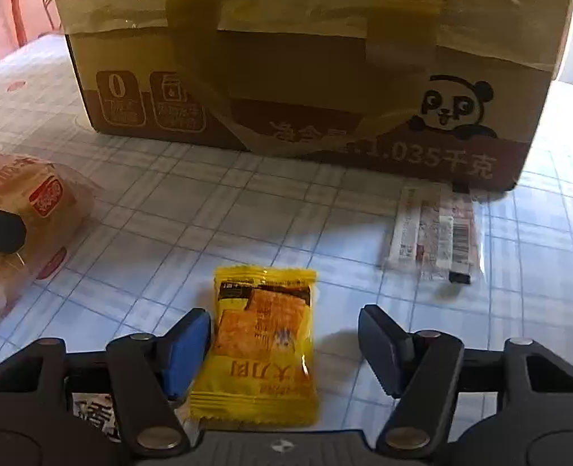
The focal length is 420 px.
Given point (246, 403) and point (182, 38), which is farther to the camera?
point (182, 38)

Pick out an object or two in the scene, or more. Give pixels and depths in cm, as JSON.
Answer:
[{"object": "yellow snack packet", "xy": [262, 345], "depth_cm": 13.3}, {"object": "large cardboard box", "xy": [314, 6], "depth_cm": 17.4}, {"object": "barcode", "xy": [435, 238], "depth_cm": 19.5}]

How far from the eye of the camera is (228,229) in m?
0.21

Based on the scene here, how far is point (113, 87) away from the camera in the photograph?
0.817ft

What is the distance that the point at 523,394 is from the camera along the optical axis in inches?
2.57

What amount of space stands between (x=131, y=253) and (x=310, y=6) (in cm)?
14.8

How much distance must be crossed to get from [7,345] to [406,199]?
21.5 centimetres

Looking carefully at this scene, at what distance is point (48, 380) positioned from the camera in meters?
0.07

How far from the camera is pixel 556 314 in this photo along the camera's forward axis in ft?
0.53

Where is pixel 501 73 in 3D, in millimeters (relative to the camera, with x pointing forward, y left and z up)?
(174, -104, 76)

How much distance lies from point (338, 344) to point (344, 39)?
13.4 centimetres

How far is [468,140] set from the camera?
0.20 m

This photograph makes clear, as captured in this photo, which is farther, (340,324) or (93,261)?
(93,261)

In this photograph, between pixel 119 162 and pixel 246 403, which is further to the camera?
pixel 119 162

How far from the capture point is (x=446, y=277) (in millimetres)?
180

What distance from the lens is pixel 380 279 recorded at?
18.5 cm

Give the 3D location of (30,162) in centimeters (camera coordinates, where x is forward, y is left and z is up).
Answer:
(19.1, 13.5, 3.6)
